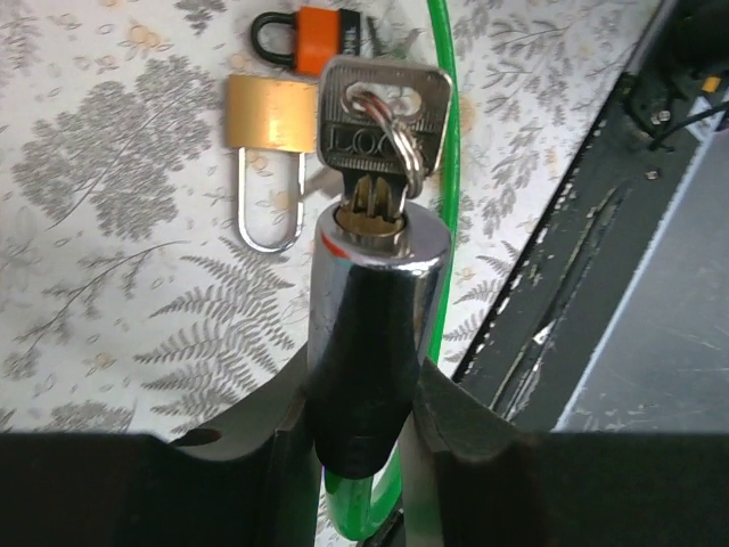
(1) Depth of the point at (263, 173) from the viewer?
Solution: Approx. 13.3 inches
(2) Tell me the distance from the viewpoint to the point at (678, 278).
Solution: Approx. 19.6 inches
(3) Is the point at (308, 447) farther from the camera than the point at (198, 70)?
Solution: No
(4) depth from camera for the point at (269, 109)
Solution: Approx. 12.5 inches
